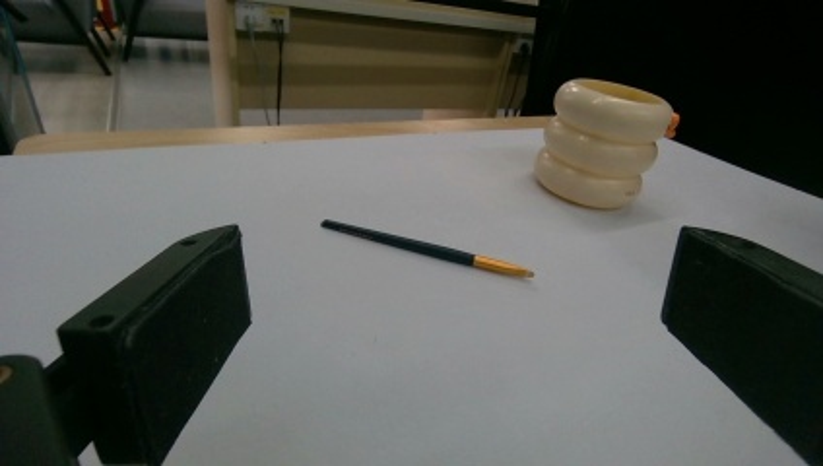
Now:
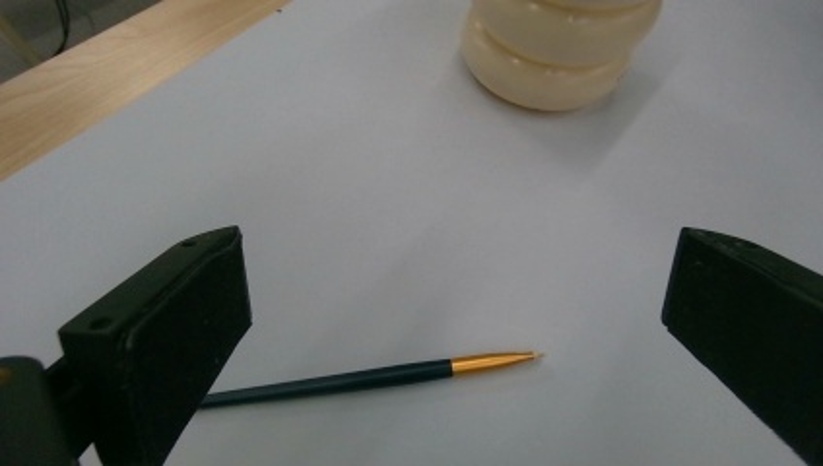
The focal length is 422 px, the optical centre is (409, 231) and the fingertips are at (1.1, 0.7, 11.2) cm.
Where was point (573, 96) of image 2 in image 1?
[597, 194]
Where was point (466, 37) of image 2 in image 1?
[538, 159]
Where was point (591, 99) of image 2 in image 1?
[609, 202]
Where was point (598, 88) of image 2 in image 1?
[615, 195]
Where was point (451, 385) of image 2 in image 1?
[470, 272]
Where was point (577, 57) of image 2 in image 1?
[600, 165]
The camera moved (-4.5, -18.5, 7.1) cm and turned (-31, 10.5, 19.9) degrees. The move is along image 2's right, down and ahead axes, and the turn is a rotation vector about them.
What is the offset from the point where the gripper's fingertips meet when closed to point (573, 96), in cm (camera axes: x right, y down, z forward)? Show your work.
In image 1: (597, 194)
Lens distortion: small
With the camera's turn undone = (597, 194) rotated by (31, -10.5, -19.9) degrees = (474, -127)
Parallax in y = -127 - 96 = -223 px
Pixels from centre = -127 - 231 = -358 px
Depth = (focal length · move down - pixels from centre · move ahead) / parallax = (422 · (-18.5) - (-358) · 7.1) / (-223) = (-7807 - (-2541.8)) / (-223) = -5265.2 / (-223) = 23.6 cm
Right of the camera ≈ 9.3 cm
Down from the camera ≈ -7.7 cm
From the fingertips = (right, down, depth) - fingertips = (9.3, -7.7, 23.6) - (1.1, 0.7, 11.2) = (8.2, -8.4, 12.4) cm
Would closing now pinch that exact spot? no
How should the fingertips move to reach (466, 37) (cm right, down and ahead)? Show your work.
In image 1: (538, 159)
Lens distortion: small
With the camera's turn undone = (538, 159) rotated by (31, -10.5, -19.9) degrees = (396, -161)
Parallax in y = -161 - 37 = -198 px
Pixels from centre = -161 - 231 = -392 px
Depth = (focal length · move down - pixels from centre · move ahead) / parallax = (422 · (-18.5) - (-392) · 7.1) / (-198) = (-7807 - (-2783.2)) / (-198) = -5023.8 / (-198) = 25.4 cm
Right of the camera = (x - centre x) · depth / focal length = (466 - 409) · 25.4 / 422 = 3.4 cm
Down from the camera = (y - centre y) · depth / focal length = (37 - 231) · 25.4 / 422 = -11.7 cm
From the fingertips = (right, down, depth) - fingertips = (3.4, -11.7, 25.4) - (1.1, 0.7, 11.2) = (2.3, -12.4, 14.2) cm
Would closing now pinch that exact spot? no
